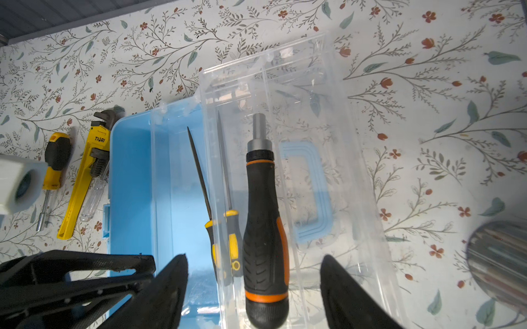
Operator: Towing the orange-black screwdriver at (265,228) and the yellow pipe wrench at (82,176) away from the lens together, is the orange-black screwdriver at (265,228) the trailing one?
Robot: Yes
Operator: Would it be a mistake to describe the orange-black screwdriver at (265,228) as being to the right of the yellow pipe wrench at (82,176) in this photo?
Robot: No
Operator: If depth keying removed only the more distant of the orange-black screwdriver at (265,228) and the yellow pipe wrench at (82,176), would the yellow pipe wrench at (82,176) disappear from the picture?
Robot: Yes
